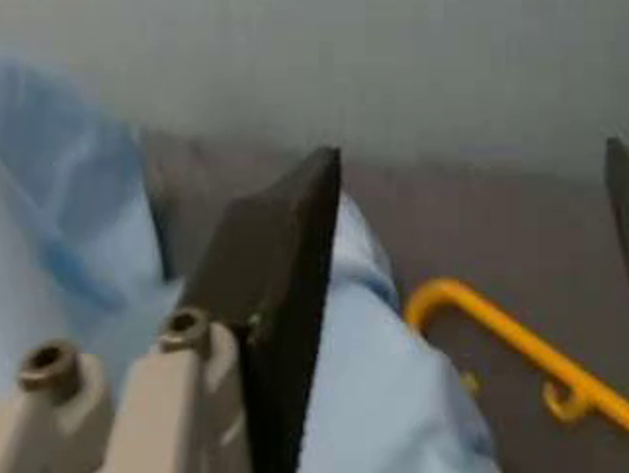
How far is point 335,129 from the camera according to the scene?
2.044 ft

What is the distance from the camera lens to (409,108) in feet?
1.871

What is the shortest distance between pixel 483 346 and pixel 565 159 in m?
0.176

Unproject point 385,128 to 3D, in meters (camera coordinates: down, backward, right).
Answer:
(-0.076, -0.593, 0.068)

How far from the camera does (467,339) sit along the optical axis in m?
0.419

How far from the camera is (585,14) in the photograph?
45.0 cm

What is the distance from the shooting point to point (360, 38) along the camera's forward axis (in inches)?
22.20

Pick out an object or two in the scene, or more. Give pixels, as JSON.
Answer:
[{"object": "hanger", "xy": [573, 384]}]

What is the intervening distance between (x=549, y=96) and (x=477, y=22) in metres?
0.075

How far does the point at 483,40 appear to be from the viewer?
0.504m

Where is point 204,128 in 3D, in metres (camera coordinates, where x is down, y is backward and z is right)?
(-0.090, -0.726, -0.118)

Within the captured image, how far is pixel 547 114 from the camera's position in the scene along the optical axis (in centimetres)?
50.3

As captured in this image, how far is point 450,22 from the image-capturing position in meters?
0.512
